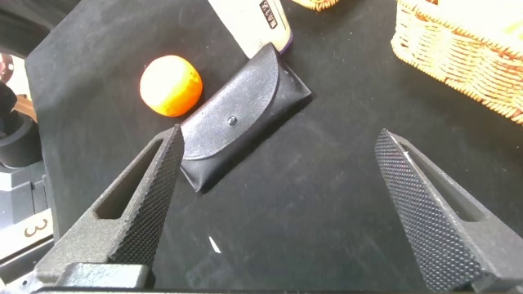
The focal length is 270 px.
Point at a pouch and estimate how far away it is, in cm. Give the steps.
Pixel: (241, 122)
Edge pixels: (214, 95), (255, 141)
Apparent size = √((255 − 214)² + (141 − 95)²) = 62 px
Actual size ≈ 6.7 cm
Distance = focal length × actual size ÷ apparent size = 270 × 6.7 ÷ 62 = 29.2 cm
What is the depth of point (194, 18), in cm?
41.5
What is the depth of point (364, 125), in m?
0.245
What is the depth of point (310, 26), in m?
0.314
